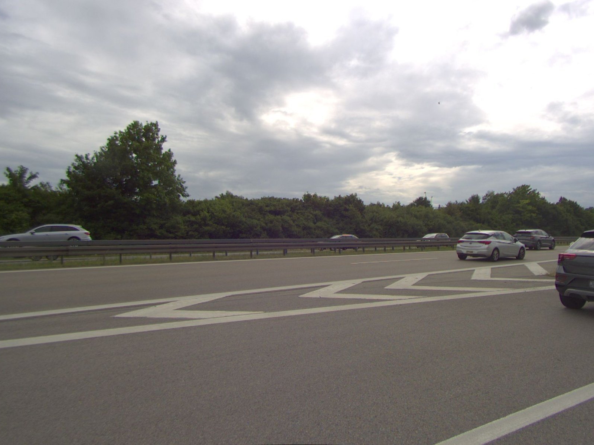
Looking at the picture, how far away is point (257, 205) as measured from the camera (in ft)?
143

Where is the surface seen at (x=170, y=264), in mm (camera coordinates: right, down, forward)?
(-4608, 1484, 13354)

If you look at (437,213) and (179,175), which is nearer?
(179,175)

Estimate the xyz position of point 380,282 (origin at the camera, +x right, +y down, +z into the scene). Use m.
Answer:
(2.19, 1.51, 9.49)

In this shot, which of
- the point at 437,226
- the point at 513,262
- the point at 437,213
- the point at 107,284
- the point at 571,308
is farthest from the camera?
the point at 437,213

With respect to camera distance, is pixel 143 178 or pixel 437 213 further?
pixel 437 213

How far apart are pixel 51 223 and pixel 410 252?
2830 cm

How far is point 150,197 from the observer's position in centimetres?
3779

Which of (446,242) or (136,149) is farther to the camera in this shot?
(136,149)

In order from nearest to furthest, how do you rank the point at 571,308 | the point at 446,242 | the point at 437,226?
the point at 571,308, the point at 446,242, the point at 437,226

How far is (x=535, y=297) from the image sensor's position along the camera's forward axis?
6.52 meters

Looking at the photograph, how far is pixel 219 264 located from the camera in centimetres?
1341

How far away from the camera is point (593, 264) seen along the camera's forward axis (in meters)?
5.60

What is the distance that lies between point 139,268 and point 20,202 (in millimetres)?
24466

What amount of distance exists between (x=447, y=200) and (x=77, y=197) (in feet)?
206

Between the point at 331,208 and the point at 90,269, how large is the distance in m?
41.8

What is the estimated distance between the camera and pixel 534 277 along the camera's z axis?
6.03m

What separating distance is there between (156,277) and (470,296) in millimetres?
7825

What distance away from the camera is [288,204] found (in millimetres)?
47292

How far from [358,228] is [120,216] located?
29125 mm

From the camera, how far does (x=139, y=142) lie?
3651cm

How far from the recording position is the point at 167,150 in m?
37.9

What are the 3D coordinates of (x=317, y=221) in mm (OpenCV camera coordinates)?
(2520, -74, 44222)
